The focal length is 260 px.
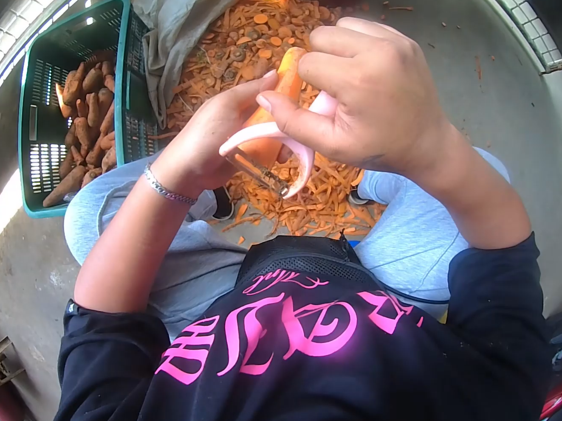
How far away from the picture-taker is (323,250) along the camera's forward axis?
34.7cm

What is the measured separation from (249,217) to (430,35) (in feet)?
2.965

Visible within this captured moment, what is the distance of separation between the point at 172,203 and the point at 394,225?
328 mm

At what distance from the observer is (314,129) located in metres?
0.145

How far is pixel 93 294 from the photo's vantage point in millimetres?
215

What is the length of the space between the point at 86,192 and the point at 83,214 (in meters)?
0.039

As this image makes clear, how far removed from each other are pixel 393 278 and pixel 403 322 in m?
0.167

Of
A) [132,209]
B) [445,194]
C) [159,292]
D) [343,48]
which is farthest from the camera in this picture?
[159,292]

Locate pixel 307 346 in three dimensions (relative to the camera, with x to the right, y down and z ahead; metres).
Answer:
(0.023, 0.113, 0.195)

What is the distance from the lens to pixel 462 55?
686 mm

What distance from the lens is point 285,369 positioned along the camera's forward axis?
17.2 centimetres

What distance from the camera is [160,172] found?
0.617 ft

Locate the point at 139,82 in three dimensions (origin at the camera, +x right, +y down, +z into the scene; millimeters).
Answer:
(-322, -296, 485)

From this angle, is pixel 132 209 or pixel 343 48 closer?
pixel 343 48

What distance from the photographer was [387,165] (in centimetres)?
15.4

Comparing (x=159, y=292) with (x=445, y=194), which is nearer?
(x=445, y=194)

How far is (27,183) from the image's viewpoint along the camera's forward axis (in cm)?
40.8

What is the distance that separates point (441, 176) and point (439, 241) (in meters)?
0.200

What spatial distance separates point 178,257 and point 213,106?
24.1 centimetres

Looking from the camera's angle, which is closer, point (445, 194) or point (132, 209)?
point (445, 194)

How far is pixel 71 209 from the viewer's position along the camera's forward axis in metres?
0.271

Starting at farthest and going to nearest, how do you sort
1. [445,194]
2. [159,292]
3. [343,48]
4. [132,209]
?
[159,292] → [132,209] → [445,194] → [343,48]

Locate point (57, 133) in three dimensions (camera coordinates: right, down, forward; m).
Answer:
(-0.639, -0.217, 0.521)
